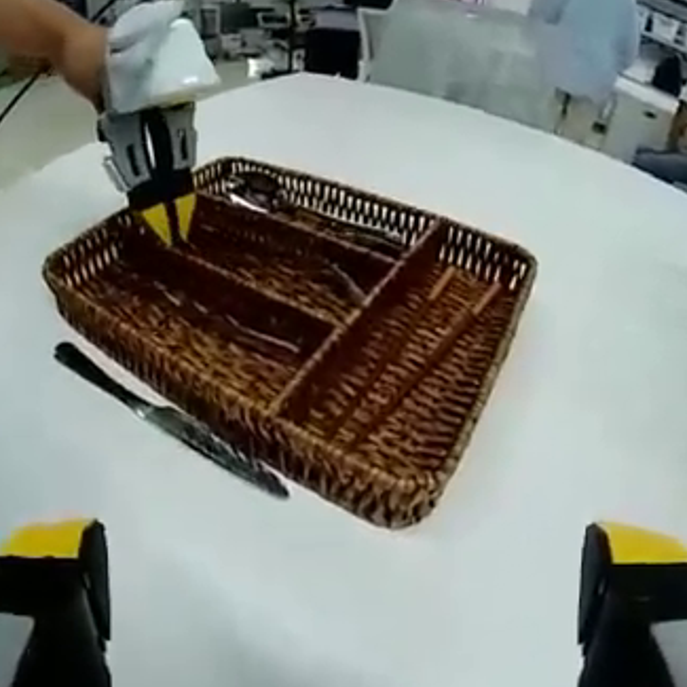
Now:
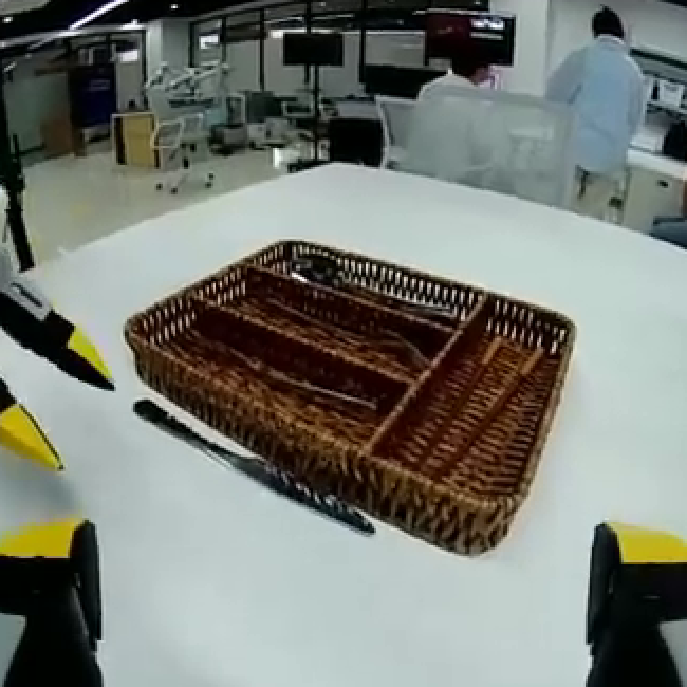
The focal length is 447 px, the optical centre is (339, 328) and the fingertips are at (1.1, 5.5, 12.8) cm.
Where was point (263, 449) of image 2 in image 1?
[176, 397]
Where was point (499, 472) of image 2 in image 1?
[435, 430]
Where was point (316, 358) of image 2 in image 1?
[238, 293]
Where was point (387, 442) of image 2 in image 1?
[308, 393]
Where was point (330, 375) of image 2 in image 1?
[253, 312]
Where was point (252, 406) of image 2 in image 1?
[157, 353]
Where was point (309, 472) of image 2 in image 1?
[221, 425]
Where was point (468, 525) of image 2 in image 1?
[385, 500]
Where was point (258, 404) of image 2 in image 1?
[164, 351]
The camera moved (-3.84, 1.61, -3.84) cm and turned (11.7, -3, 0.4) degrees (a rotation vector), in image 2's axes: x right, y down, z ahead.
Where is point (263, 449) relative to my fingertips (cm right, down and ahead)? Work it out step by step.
Same point in image 1: (176, 397)
Lens distortion: too large to triangulate
Depth ≈ 30.6 cm
Right of the camera ≈ -5.4 cm
Down from the camera ≈ 8.6 cm
Offset = (right, down, depth) − fingertips = (-5.4, 8.6, 30.6) − (1.1, 5.5, 12.8) = (-6.5, 3.1, 17.8) cm
Between the fingers? no
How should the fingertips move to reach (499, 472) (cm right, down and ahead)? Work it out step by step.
Same point in image 1: (435, 430)
Lens distortion: too large to triangulate
Depth ≈ 29.2 cm
Right of the camera ≈ 11.4 cm
Down from the camera ≈ 10.3 cm
Offset = (right, down, depth) − fingertips = (11.4, 10.3, 29.2) − (1.1, 5.5, 12.8) = (10.3, 4.8, 16.4) cm
Between the fingers? no
